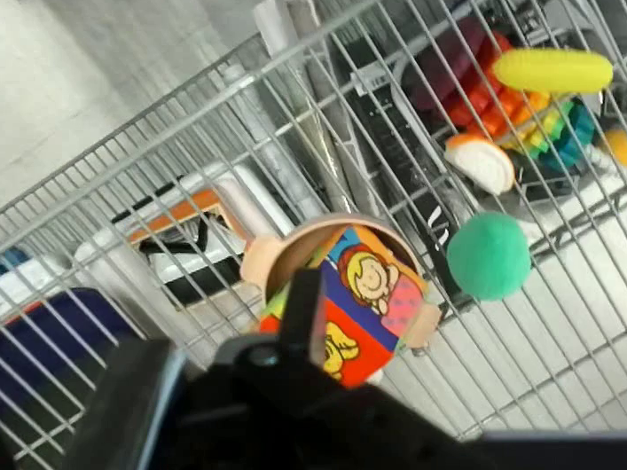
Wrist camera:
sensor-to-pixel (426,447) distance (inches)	3
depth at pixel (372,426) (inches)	3
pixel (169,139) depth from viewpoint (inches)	20
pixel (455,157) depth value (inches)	19
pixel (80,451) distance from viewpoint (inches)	3
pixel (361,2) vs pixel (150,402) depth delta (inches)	15
